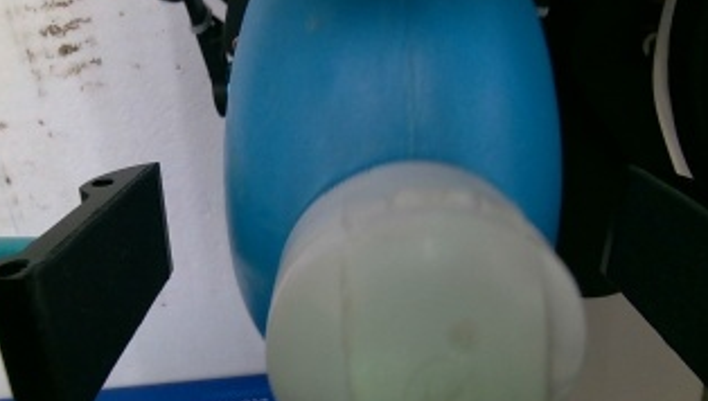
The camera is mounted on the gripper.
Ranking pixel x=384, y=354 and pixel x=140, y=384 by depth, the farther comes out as pixel x=140, y=384.
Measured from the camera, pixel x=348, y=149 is 7 centimetres away.
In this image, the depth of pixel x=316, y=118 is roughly 7 centimetres.
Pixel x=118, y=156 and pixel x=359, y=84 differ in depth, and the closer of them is pixel x=359, y=84.
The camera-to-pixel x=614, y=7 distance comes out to 35 centimetres.
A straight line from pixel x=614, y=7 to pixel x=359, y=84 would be 35 centimetres long.
